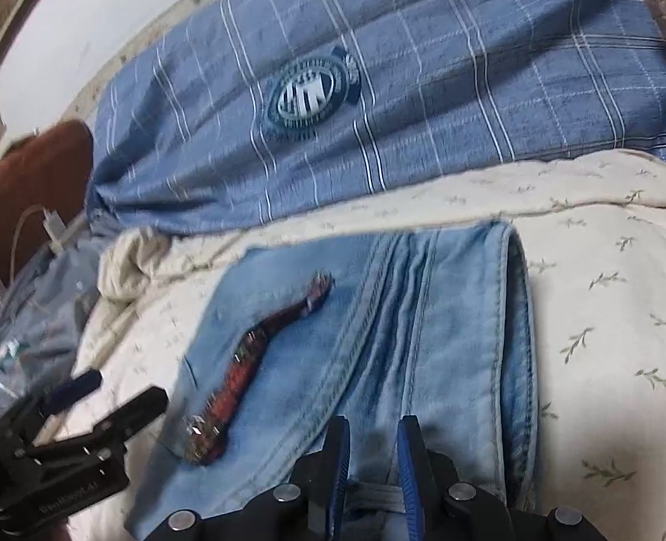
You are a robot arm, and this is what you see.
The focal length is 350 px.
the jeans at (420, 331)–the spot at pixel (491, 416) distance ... 5.1 centimetres.
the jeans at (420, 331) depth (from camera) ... 15.4 centimetres.
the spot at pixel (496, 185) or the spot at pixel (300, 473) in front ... The spot at pixel (300, 473).
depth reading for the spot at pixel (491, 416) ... 11.6 centimetres.
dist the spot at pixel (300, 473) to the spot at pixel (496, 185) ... 32.6 centimetres.
